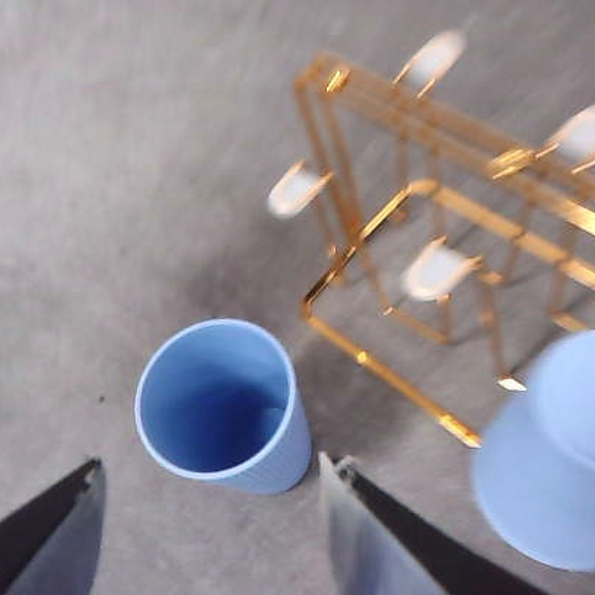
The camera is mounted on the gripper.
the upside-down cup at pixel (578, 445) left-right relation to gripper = right
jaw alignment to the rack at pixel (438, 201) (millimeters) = right: 144, then up: 3
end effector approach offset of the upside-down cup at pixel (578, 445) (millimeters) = 94
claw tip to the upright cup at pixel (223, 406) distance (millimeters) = 285
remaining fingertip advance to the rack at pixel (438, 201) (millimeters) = 346
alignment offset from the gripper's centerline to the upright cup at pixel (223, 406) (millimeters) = left: 1, then down: 109
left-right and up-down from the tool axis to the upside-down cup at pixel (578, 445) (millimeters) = right: 120, then down: 40
